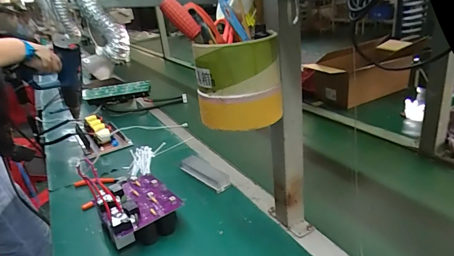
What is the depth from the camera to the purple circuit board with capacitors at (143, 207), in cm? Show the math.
Opposite edges: (110, 238), (181, 199)
Actual span across the line of sight: about 16.7 cm
Span in pixels = sqrt((181 - 110)^2 + (238 - 199)^2) = 81 px
Focal length: about 330 px
Distance from the camera = focal length * actual span / span in pixels = 330 * 16.7 / 81 = 68.0 cm
